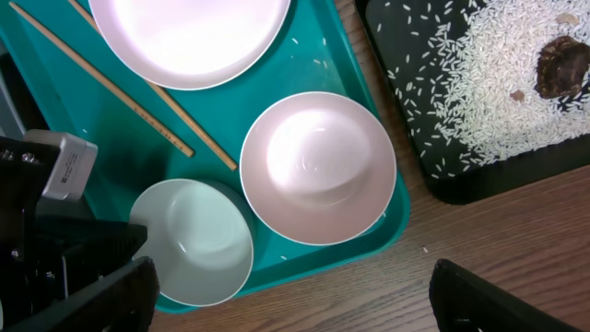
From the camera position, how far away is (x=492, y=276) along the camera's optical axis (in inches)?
10.67

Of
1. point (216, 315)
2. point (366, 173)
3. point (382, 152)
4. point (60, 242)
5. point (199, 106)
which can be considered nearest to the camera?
point (60, 242)

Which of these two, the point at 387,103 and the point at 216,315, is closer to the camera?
the point at 387,103

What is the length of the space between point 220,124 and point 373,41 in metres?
0.16

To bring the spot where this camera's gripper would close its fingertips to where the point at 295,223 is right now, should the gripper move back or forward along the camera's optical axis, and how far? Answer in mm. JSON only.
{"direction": "forward", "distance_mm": 171}

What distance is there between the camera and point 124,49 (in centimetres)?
27.7

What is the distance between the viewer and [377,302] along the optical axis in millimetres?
297

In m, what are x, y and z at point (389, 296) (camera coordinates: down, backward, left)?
(0.130, -0.293, -0.095)

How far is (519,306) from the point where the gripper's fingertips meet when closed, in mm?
58

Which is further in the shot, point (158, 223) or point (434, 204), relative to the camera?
point (158, 223)

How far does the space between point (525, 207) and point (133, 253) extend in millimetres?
340

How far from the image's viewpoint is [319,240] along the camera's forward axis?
251 millimetres

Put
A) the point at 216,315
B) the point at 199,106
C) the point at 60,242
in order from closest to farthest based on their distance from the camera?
the point at 60,242 < the point at 199,106 < the point at 216,315

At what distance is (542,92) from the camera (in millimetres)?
232

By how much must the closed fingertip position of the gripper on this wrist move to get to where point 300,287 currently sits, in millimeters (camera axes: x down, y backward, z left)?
(92, -215, -8)

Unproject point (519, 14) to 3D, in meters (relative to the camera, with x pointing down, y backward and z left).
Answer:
(-0.115, -0.227, -0.174)

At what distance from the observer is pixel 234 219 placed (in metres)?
0.29

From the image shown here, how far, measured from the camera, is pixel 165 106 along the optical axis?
0.964 ft

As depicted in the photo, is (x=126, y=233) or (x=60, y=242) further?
(x=126, y=233)

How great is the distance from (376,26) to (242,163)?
15.9cm

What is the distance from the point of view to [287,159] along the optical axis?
276 mm

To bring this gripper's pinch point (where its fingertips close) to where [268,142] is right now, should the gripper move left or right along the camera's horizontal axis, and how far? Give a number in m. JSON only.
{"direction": "left", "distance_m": 0.020}

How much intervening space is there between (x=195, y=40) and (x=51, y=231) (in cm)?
19.0

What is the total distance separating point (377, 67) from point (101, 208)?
0.32 m

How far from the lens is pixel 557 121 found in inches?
9.27

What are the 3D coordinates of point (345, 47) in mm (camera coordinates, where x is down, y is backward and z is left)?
(-96, -244, -43)

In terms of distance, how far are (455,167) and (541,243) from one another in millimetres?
100
